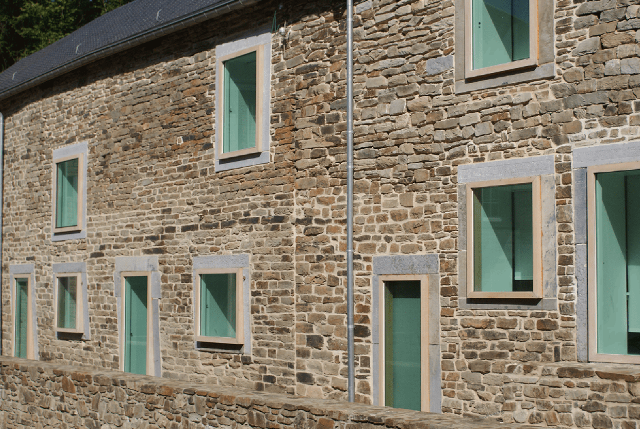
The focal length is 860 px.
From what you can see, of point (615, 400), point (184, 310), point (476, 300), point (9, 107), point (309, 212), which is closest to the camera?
point (615, 400)

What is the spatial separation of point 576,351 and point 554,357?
0.22 m

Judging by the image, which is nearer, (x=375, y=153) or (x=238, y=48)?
(x=375, y=153)

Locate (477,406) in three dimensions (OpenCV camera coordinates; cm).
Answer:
(159, 193, 868)

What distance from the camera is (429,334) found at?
9.24 m

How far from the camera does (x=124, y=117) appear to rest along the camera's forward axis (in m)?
14.0

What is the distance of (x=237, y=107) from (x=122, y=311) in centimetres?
417

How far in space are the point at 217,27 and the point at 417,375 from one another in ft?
19.1

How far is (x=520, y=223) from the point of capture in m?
8.63

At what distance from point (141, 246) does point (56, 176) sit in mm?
3158

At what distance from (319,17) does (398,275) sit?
342cm

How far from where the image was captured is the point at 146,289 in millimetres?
13539

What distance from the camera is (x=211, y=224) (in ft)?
39.9

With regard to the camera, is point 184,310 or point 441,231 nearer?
point 441,231

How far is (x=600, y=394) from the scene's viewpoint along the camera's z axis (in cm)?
719

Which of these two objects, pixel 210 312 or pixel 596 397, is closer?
pixel 596 397

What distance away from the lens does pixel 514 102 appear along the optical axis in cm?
861

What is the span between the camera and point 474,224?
894cm

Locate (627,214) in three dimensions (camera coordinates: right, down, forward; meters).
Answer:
(2.83, 0.00, 7.93)

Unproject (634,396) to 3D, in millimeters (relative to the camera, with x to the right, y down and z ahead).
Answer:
(2510, 1450, 6876)

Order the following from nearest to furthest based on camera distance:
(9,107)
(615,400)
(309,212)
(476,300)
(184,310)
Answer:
(615,400) → (476,300) → (309,212) → (184,310) → (9,107)

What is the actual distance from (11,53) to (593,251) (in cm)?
2701

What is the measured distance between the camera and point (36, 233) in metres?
16.3
